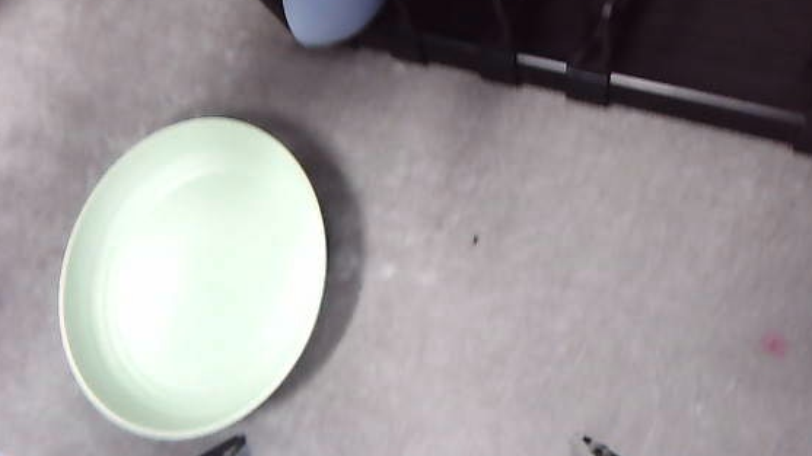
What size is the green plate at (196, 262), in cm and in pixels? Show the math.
True size ≈ 20.2 cm
Edges: (193, 120), (193, 436)
Apparent size = 436 - 120 = 316 px
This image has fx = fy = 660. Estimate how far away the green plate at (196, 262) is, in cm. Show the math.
Depth = focal length · true size / apparent size = 660 · 20.2 / 316 = 42.2 cm
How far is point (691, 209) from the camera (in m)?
0.336
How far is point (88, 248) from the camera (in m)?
0.445
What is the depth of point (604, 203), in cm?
35.1
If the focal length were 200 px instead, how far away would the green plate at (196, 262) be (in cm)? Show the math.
Depth = focal length · true size / apparent size = 200 · 20.2 / 316 = 12.8 cm
